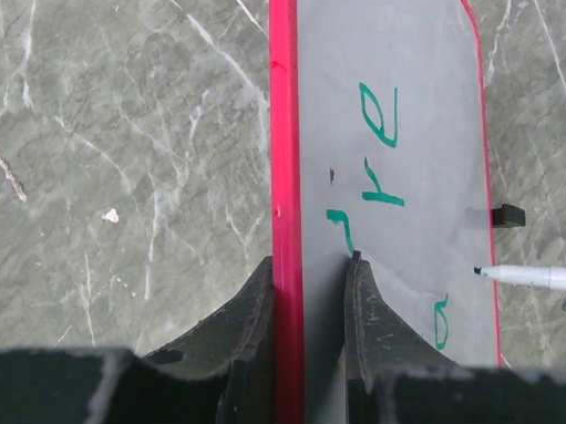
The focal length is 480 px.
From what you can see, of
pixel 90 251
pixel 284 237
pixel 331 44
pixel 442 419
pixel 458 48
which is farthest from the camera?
pixel 90 251

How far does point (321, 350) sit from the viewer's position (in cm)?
11.9

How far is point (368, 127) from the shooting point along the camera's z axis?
0.536 feet

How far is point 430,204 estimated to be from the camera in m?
0.214

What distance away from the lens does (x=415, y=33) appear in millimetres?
220

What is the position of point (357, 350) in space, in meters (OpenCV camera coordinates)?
(0.013, 0.023, 0.079)

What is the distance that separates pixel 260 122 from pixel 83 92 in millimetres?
141

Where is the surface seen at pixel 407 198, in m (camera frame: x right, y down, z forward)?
(0.051, -0.005, 0.190)

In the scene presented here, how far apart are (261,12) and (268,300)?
1.126 ft

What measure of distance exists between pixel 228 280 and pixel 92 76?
0.637 ft

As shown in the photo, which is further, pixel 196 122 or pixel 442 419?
pixel 196 122

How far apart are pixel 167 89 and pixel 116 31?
0.208 ft

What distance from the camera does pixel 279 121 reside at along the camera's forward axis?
122 mm

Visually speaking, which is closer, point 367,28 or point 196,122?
point 367,28

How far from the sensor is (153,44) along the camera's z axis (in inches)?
15.62

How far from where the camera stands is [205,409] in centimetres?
5.2

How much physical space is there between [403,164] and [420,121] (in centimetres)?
3.4

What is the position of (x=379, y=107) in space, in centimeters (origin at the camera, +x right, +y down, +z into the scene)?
(3.6, -3.8, 17.3)

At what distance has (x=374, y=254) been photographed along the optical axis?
15.8 cm

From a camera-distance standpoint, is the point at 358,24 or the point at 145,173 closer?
the point at 358,24

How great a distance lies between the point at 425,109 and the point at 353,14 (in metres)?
0.077

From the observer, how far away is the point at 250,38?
0.394 m

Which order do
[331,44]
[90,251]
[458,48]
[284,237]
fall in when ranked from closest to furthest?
[284,237] < [331,44] < [458,48] < [90,251]
